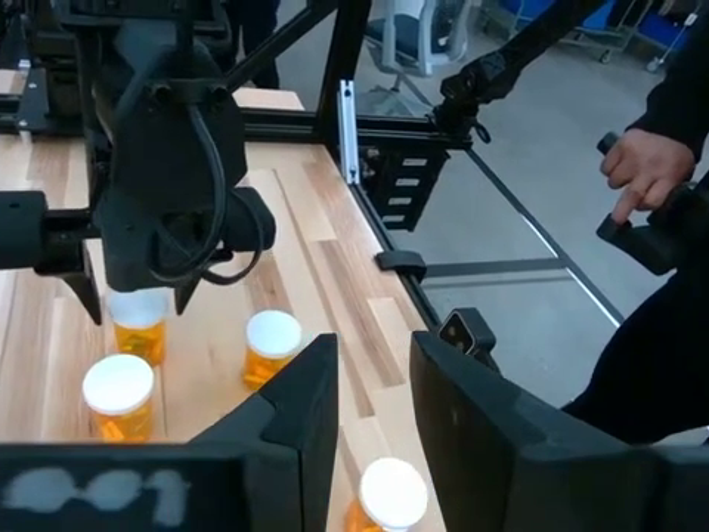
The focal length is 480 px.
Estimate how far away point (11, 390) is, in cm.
37.2
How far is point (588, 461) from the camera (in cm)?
4.5
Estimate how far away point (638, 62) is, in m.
5.53
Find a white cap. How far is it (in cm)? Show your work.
Pixel: (120, 376)
Edges: (83, 384), (152, 384)
Span in the image = 152 - 83 = 69 px
Real span: about 4.5 cm
Distance from the camera = focal length * real span / span in the image = 480 * 4.5 / 69 = 31.3 cm
